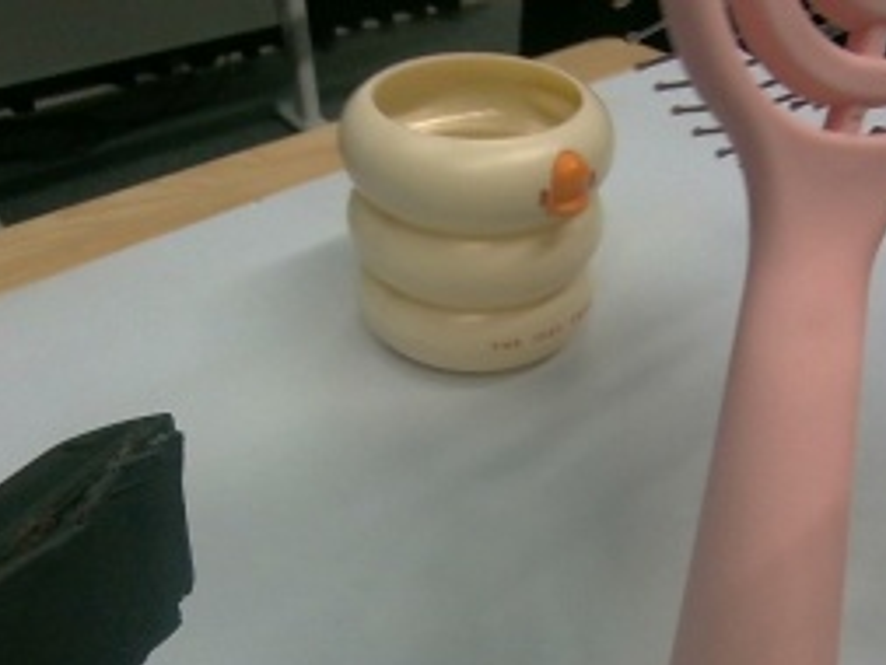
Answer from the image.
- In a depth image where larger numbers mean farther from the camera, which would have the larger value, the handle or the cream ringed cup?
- the cream ringed cup
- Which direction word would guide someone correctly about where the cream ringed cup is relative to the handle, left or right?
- left
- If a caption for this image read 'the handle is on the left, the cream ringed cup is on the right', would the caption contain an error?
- yes
